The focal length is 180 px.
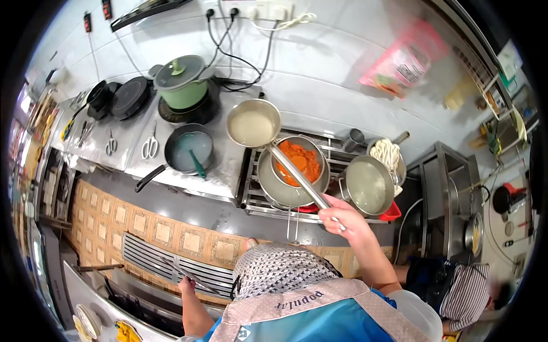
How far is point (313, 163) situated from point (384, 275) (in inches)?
26.37

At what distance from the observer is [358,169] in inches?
33.43

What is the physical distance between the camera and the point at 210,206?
1374mm

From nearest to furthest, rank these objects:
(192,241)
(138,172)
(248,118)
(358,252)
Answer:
(358,252)
(248,118)
(138,172)
(192,241)

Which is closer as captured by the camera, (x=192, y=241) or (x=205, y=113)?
(x=205, y=113)

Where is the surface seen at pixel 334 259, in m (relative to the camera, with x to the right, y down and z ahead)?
(0.505, 0.777, 1.342)

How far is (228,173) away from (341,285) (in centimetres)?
58.0

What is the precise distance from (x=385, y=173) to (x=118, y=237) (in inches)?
89.34

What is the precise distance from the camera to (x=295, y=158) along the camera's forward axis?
861 mm

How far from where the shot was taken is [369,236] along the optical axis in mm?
323

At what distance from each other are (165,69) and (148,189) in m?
1.227

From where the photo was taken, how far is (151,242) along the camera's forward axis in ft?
3.861

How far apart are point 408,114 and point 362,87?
1.491 ft

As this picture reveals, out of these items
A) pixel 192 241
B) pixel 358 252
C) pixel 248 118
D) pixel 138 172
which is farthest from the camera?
pixel 192 241

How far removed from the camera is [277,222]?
4.617ft

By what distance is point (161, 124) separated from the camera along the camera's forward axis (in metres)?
0.723

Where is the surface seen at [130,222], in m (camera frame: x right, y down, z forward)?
(-1.393, 0.500, 1.183)

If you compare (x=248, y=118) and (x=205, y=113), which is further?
(x=205, y=113)

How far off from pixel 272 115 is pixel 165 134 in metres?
0.559

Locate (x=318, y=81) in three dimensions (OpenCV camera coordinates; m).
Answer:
(0.209, -0.456, 0.796)

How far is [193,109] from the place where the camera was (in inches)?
26.84

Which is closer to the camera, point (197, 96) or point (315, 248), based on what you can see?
point (197, 96)

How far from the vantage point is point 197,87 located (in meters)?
0.665
